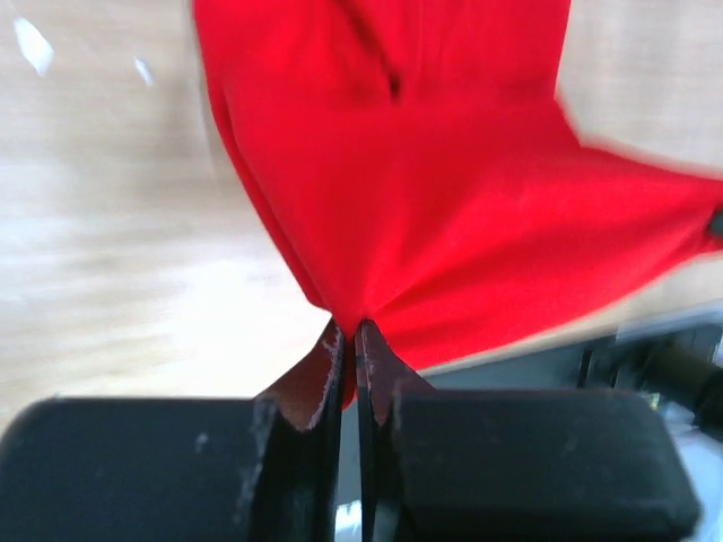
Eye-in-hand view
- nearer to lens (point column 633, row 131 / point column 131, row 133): point column 131, row 133
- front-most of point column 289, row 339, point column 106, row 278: point column 106, row 278
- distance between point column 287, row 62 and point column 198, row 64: 5 cm
